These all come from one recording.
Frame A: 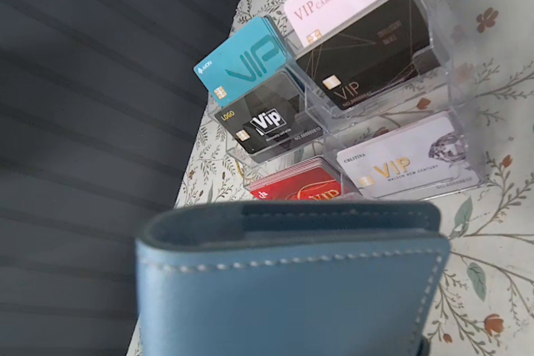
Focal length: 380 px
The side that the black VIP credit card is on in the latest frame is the right.
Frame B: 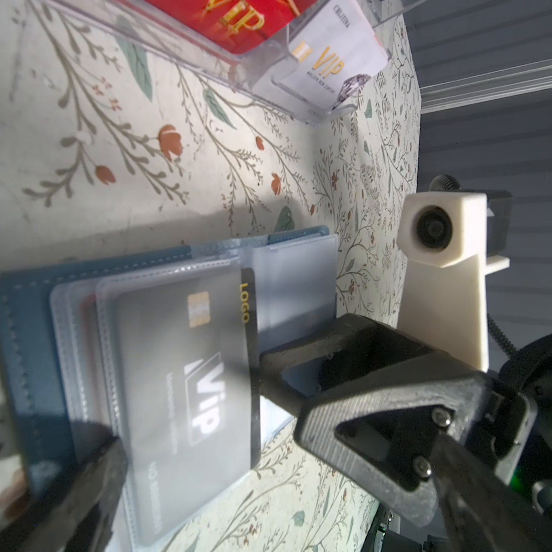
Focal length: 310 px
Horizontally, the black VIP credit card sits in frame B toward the left.
